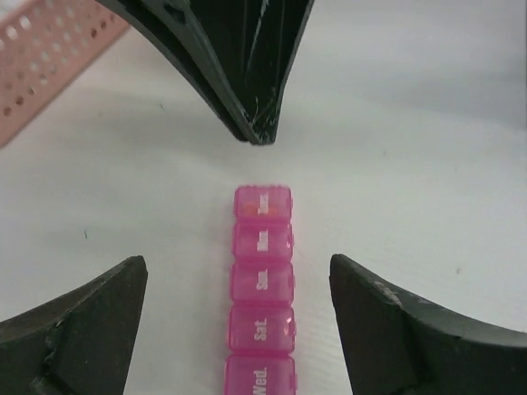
Query: Looking at the gripper, is the organizer at x=7, y=74 off to its left or its right?
Result: Left.
